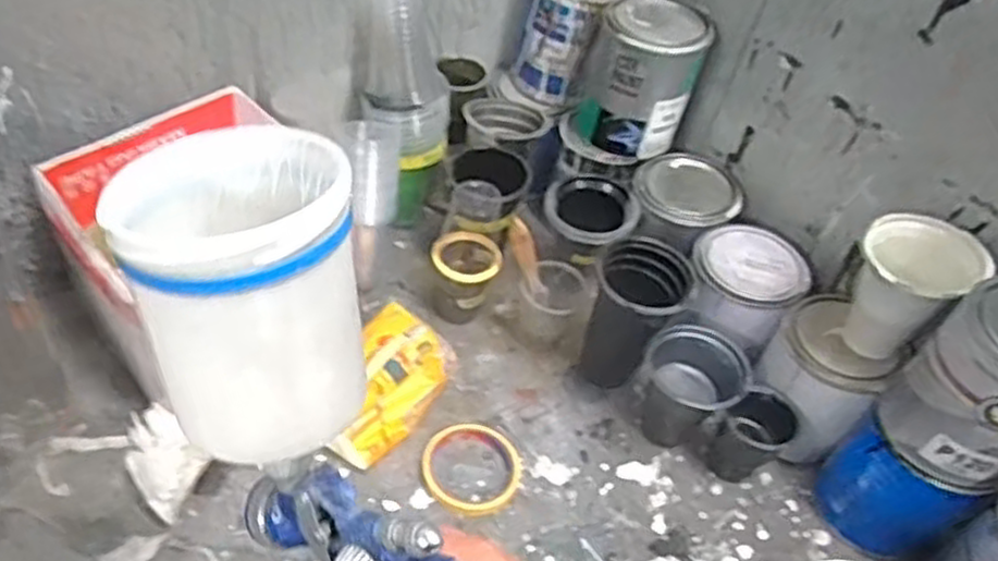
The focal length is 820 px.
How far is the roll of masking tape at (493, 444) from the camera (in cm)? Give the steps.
Endpoints: (419, 469), (524, 469)
Actual span ≈ 9.9 cm
Apparent span = 524 - 419 = 105 px
Depth = focal length × actual span / apparent span = 820 × 9.9 / 105 = 77.3 cm
